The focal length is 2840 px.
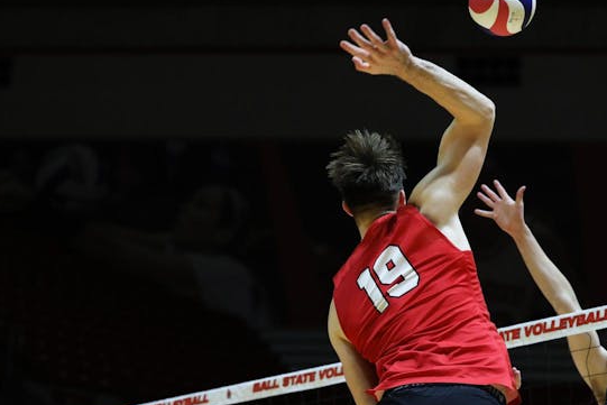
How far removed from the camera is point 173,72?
147 feet

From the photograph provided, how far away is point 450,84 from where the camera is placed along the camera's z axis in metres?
9.47

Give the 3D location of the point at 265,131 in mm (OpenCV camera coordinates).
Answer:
(-597, -1106, 44538)

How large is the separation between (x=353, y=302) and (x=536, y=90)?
1356 inches

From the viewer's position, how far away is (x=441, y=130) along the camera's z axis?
4344 cm

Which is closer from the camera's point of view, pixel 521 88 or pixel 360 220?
pixel 360 220

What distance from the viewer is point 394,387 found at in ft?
29.5

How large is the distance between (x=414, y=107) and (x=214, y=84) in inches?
126

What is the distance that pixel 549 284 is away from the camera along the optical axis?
13.5 m

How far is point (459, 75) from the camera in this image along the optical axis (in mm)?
43073

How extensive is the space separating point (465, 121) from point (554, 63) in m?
34.2

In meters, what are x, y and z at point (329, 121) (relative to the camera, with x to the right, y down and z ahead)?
(0.40, -1.26, 44.27)

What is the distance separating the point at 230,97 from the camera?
4466 cm

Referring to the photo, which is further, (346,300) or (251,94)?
(251,94)

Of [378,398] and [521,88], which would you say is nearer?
[378,398]

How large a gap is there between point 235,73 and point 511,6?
3336 centimetres

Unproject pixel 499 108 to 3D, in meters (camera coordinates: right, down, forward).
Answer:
(3.04, -1.46, 43.98)

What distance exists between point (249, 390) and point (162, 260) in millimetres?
32195

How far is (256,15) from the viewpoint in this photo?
143ft

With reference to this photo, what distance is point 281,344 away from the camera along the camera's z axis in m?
47.9

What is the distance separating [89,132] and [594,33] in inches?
334
